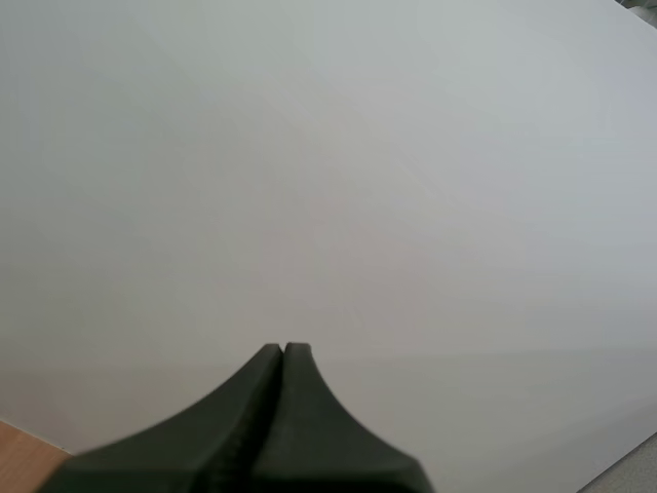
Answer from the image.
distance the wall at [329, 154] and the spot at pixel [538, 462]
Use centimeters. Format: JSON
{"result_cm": 46}
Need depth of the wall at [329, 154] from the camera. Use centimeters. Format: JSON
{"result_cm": 38}
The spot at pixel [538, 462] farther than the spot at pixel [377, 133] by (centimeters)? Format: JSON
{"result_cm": 12}
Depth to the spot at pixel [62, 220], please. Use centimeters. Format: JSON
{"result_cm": 43}
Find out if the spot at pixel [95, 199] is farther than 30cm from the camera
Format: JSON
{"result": true}
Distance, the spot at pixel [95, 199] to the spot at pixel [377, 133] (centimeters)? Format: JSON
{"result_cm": 30}
